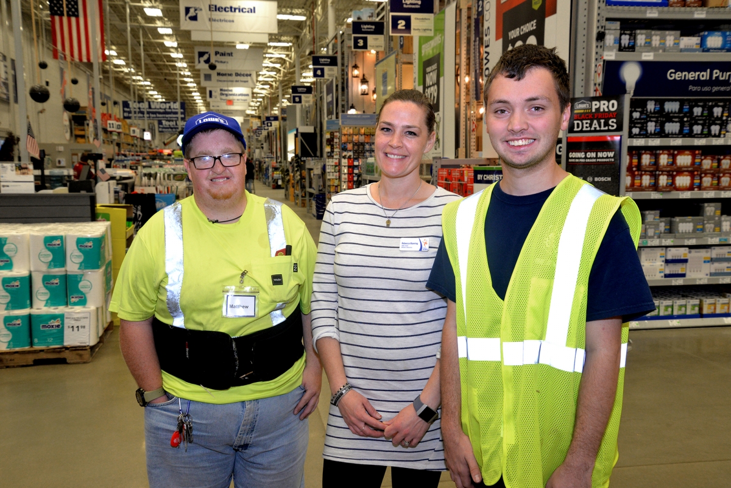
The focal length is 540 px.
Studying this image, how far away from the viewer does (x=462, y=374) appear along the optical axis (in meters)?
1.38

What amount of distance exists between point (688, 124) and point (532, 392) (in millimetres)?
4648

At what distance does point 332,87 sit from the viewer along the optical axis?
13172 millimetres

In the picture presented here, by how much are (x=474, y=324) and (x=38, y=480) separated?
264cm

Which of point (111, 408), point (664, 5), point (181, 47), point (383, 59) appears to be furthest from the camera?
point (181, 47)

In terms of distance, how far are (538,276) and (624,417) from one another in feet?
8.61

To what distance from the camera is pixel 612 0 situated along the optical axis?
4328mm

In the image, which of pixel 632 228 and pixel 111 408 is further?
pixel 111 408

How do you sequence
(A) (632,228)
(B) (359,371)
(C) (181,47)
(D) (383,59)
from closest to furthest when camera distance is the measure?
(A) (632,228) → (B) (359,371) → (D) (383,59) → (C) (181,47)

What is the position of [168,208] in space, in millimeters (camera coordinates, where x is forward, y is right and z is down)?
(1665, -606, -110)

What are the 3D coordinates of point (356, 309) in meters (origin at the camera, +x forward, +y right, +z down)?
(1.67, -0.03, 0.20)

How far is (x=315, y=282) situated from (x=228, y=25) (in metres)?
12.0

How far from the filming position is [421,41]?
7.25 metres

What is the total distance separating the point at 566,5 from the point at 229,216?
3.47 m

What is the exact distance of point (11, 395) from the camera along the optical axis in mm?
3828

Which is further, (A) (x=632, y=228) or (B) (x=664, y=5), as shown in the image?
(B) (x=664, y=5)

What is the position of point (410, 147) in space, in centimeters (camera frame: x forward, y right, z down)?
(168, 14, -30)

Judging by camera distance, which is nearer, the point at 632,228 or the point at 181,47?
the point at 632,228

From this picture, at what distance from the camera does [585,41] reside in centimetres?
408

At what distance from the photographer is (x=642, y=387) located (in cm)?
378

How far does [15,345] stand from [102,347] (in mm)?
701

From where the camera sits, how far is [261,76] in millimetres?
34094

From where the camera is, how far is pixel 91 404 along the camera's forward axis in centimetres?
369
